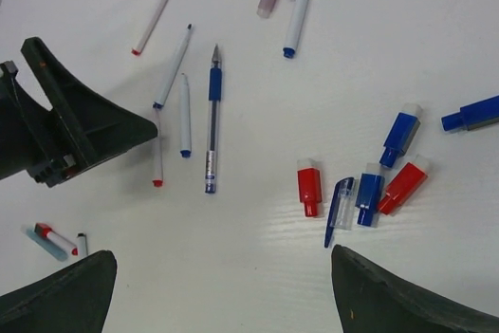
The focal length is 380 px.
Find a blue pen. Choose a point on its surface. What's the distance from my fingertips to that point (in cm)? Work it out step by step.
Where the fingertips would meet: pixel (221, 257), depth ≈ 14.9 cm
Blue pen: pixel (215, 87), depth ≈ 33.3 cm
Ahead = object depth − fingertip depth = 33.3 − 14.9 = 18.4 cm
Right of the fingertips ≈ -1.2 cm
Down from the fingertips ≈ -12.7 cm
Total distance = √(ahead² + right² + down²) = √(18.4² + (-1.2)² + (-12.7)²) = 22.4 cm
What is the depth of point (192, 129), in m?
0.355
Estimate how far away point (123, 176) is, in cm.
41.3
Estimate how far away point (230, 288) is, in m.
0.310
